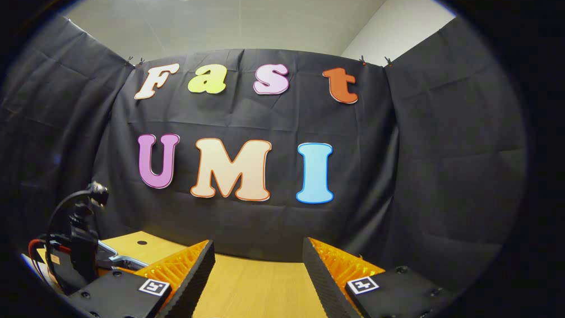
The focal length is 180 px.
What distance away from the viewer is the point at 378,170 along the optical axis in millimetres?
856

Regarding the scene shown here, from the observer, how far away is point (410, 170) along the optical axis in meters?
0.74

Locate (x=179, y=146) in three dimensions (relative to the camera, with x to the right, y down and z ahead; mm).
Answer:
(-519, -74, 796)

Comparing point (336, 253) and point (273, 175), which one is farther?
point (273, 175)

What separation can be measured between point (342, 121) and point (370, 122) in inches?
6.77

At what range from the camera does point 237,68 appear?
961 mm

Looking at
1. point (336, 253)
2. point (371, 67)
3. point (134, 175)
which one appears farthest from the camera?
point (371, 67)

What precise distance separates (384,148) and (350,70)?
1.954 feet

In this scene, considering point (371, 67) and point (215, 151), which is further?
point (371, 67)

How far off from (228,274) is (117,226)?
2.697 feet

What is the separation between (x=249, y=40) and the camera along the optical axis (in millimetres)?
2083

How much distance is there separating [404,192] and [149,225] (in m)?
1.36

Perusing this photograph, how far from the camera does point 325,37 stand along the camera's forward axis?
1946mm

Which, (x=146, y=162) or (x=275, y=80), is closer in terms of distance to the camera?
(x=146, y=162)

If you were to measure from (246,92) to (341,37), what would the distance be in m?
2.11

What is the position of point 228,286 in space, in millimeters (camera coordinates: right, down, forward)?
(-178, 533, 480)

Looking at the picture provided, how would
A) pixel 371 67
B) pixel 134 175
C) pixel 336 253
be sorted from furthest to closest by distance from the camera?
pixel 371 67
pixel 134 175
pixel 336 253

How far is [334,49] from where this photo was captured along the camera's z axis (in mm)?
2170

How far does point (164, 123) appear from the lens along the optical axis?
0.82 m

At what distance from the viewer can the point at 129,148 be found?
29.93 inches

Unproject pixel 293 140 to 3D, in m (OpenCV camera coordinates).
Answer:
(0.057, -0.102, 0.868)

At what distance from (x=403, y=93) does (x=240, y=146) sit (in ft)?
3.23

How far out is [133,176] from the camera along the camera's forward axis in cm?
73.7
